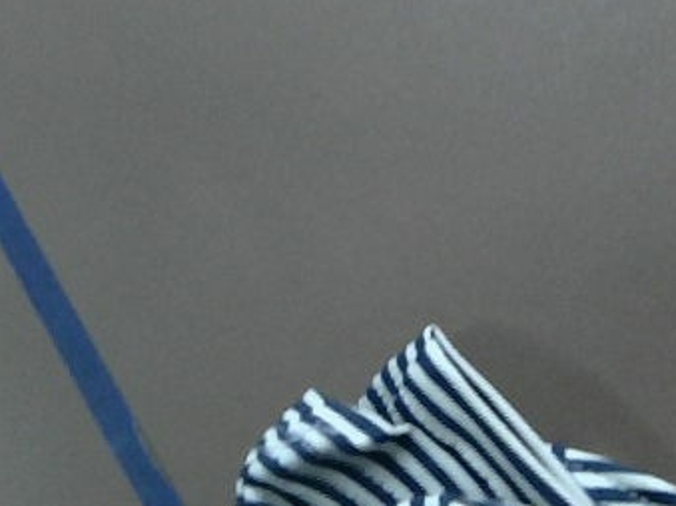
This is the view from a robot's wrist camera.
What's the range from the camera to point (629, 234) (cm)? Digits only.
20.3
Is point (611, 299) more in the foreground than point (86, 323)?
Yes.
How far into the scene is point (212, 94), counting from the camera (cm)? Digits only.
23.9
Looking at this photo, what's the depth of point (377, 24) (cm)? Digits only.
22.7
